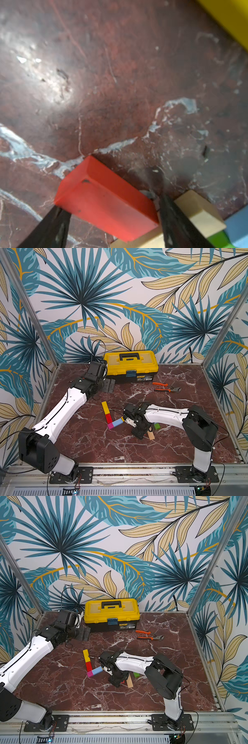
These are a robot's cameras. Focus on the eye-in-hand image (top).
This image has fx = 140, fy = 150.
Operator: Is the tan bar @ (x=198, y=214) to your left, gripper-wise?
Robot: No.
